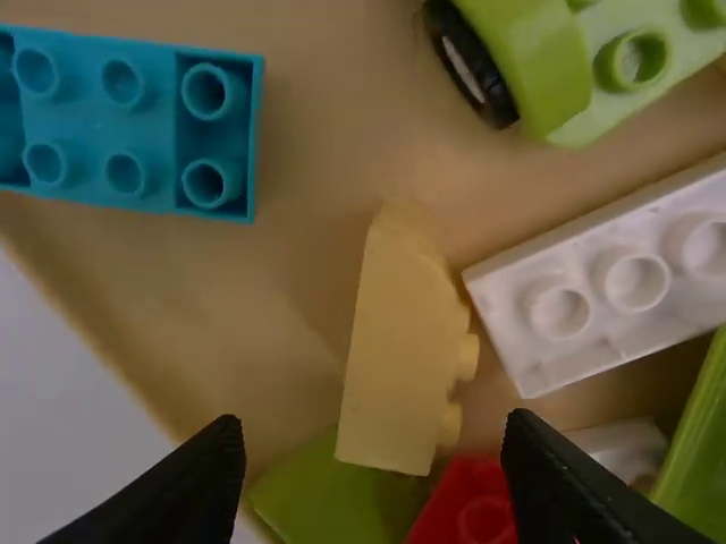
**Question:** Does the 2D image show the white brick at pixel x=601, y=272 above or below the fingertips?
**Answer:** In the 2D image, the white brick at pixel x=601, y=272 is above the fingertips.

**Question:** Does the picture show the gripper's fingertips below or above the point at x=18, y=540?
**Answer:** The gripper's fingertips appear above the point at x=18, y=540 in the picture.

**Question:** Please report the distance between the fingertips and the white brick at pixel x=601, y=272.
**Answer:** 2.4 in, roughly.

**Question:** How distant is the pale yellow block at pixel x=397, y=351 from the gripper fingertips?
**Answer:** Around 0.9 in, I'd say.

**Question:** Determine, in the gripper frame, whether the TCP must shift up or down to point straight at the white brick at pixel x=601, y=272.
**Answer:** It's up.

